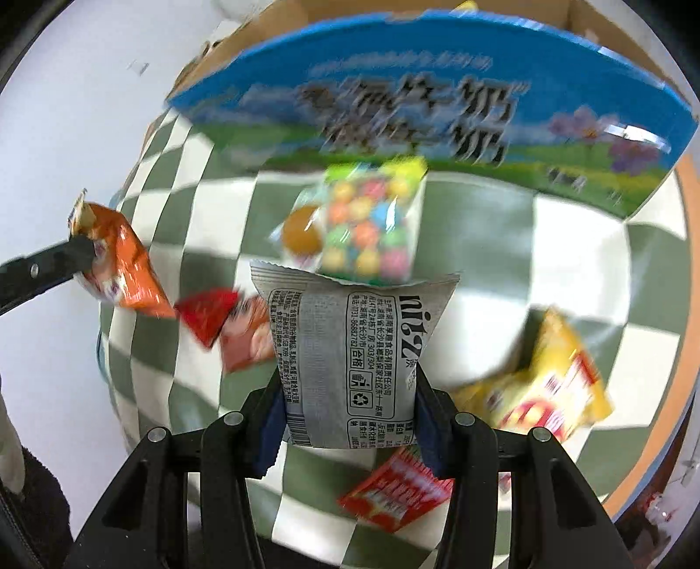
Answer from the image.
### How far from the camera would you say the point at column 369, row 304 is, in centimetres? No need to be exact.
I'd say 9 centimetres.

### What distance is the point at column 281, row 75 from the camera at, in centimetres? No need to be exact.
It's 11 centimetres away.

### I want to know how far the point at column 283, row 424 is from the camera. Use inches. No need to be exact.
I'd estimate 4 inches.

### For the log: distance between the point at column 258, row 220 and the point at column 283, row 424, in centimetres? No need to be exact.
Approximately 18 centimetres.

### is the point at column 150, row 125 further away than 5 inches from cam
yes

